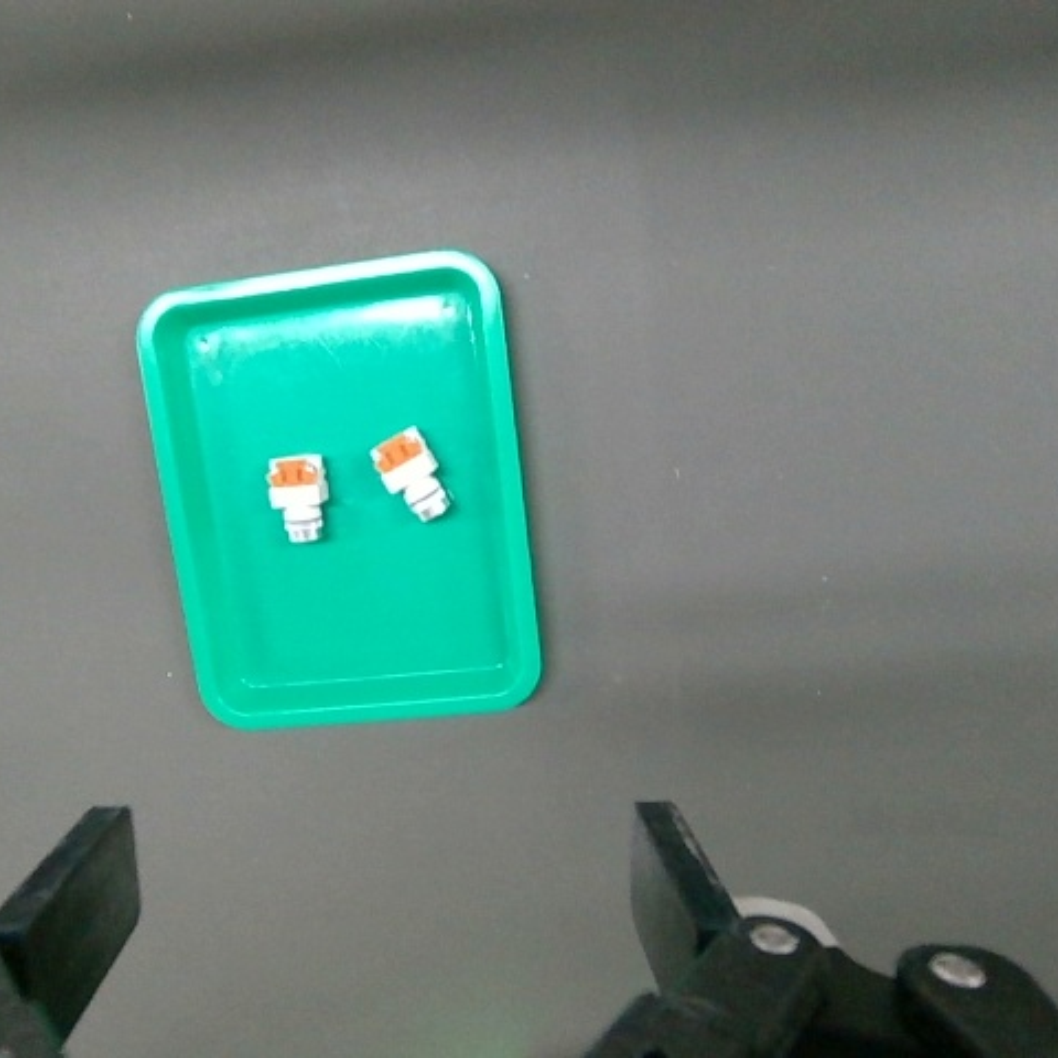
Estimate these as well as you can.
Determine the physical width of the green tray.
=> Around 264 millimetres, I'd say.
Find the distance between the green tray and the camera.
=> 658 millimetres or so.
